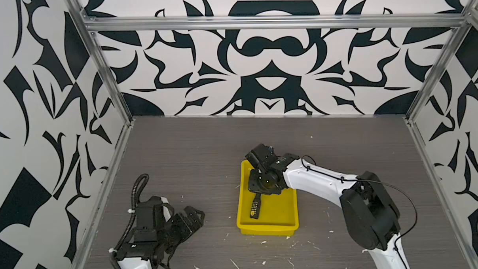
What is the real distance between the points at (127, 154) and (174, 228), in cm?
56.4
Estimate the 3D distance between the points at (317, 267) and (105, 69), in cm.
97.2
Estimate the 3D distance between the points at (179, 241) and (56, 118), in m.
0.497
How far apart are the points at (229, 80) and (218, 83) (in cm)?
4.5
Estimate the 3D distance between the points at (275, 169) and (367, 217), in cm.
24.5
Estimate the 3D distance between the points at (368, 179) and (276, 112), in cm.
72.3
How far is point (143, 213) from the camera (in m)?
0.667
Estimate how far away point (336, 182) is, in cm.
61.4
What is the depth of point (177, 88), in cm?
116.4
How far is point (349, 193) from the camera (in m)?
0.572
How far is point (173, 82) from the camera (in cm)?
115.5
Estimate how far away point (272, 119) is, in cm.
124.5
